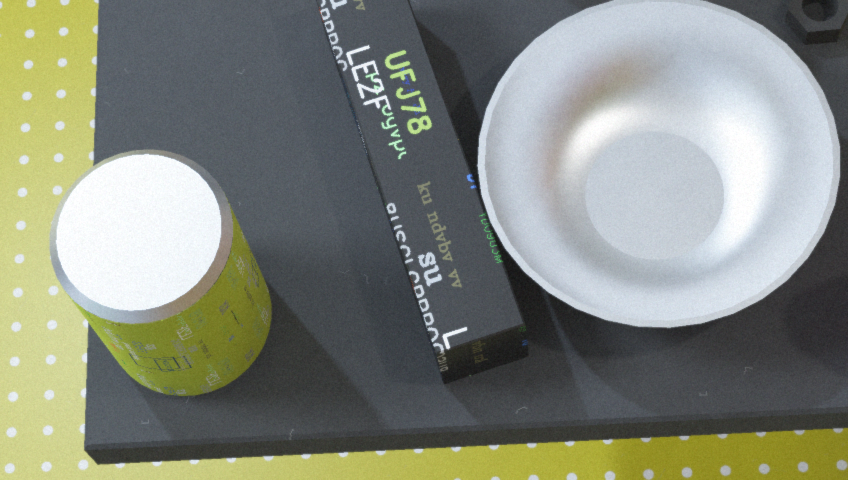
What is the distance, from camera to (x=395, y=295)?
883 millimetres

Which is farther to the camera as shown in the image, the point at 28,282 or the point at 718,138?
the point at 28,282

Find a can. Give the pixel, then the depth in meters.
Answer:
(162, 271), 0.778 meters

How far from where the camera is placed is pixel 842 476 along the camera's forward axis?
148.2 cm

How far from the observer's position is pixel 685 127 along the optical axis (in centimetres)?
89.6

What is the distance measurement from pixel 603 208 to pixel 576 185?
0.016 metres

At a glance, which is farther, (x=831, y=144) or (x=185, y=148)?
(x=185, y=148)

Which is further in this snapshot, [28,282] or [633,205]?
[28,282]

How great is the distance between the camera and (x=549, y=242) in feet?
2.858

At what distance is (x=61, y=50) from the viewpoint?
166.0cm

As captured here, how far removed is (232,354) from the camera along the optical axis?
0.846 metres

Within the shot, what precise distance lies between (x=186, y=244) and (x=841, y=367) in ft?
0.946

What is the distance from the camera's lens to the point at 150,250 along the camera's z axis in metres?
0.781

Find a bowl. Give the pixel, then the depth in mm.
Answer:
[659,161], 892 mm

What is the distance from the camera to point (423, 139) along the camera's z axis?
85.9 cm

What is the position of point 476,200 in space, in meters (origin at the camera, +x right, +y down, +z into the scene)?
(0.022, -0.017, 0.847)

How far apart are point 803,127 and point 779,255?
0.193ft

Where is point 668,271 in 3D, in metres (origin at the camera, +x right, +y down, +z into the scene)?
(0.107, 0.014, 0.872)

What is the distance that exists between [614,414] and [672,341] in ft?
0.137
